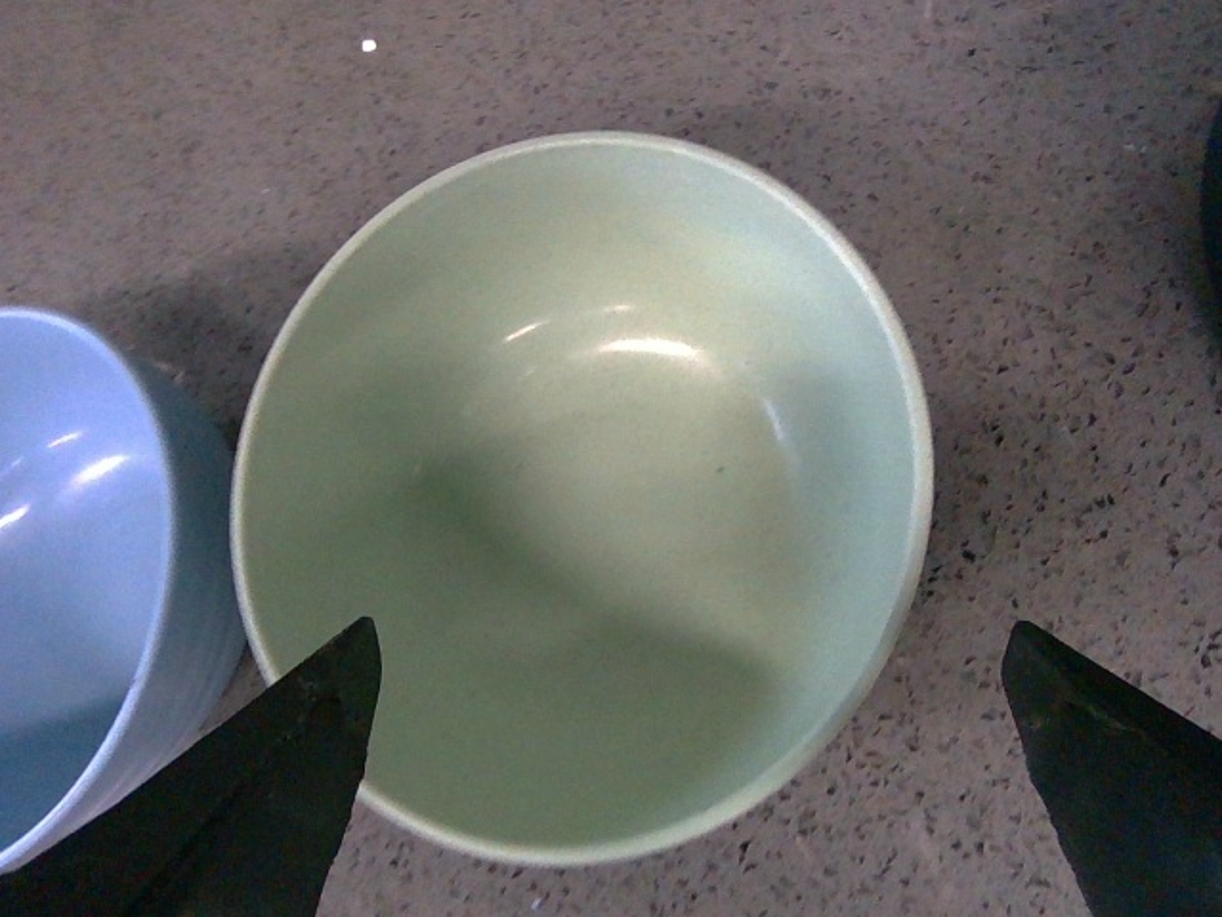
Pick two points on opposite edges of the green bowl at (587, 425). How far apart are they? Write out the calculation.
True size ≈ 12.0 cm
Edge pixels: (371, 223), (799, 768)
Apparent size = √((799 − 371)² + (768 − 223)²) = 693 px
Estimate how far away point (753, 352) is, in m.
0.164
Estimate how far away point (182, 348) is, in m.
0.227
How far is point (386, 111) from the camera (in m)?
0.222
